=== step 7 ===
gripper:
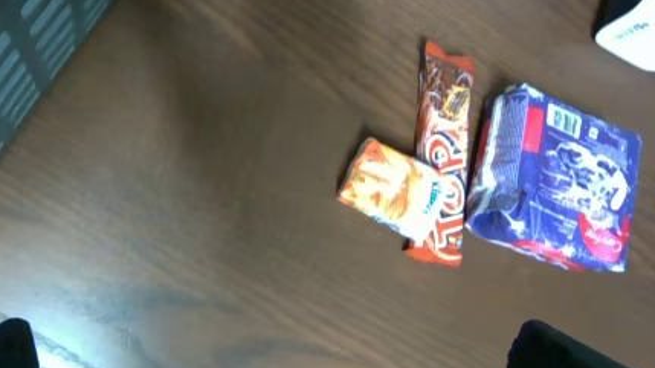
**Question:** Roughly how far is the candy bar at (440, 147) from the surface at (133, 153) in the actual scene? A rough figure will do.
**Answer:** Roughly 240mm

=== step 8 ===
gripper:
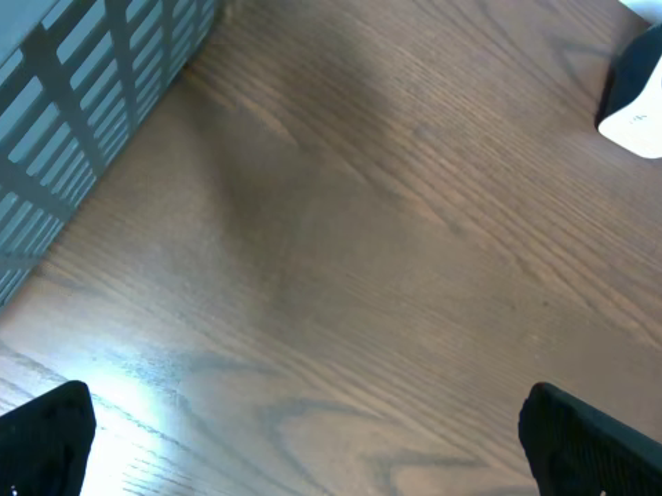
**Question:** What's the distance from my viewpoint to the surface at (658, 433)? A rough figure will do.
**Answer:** Roughly 479mm

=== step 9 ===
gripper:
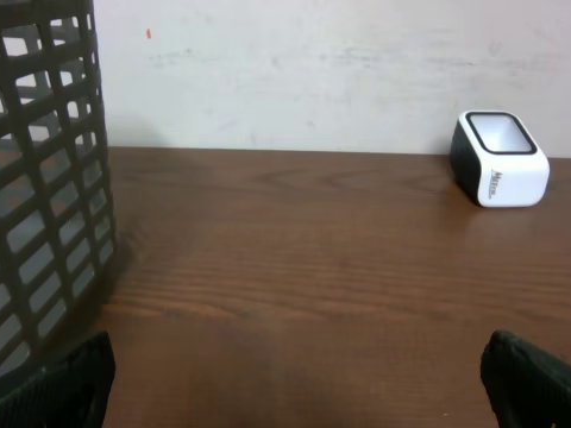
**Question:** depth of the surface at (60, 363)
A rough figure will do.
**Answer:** Roughly 78mm

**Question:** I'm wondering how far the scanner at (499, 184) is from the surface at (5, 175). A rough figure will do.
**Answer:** Roughly 469mm

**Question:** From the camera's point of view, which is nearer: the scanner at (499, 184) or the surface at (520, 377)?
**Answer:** The surface at (520, 377)

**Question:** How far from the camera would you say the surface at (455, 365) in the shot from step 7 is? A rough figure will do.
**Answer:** Roughly 426mm

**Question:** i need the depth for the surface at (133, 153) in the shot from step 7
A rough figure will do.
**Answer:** Roughly 342mm

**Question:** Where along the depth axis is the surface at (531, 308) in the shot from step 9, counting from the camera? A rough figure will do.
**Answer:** Roughly 328mm

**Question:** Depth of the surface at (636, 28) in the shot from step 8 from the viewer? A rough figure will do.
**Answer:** Roughly 525mm

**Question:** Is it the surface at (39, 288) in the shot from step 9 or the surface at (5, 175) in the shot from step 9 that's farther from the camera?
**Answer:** The surface at (39, 288) in the shot from step 9

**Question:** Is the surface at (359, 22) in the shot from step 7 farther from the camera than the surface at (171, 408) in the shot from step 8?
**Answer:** Yes

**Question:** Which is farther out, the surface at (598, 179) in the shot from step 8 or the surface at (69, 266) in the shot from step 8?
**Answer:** The surface at (598, 179) in the shot from step 8

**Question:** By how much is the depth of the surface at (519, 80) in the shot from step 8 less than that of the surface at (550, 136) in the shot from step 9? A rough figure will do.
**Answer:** 111mm

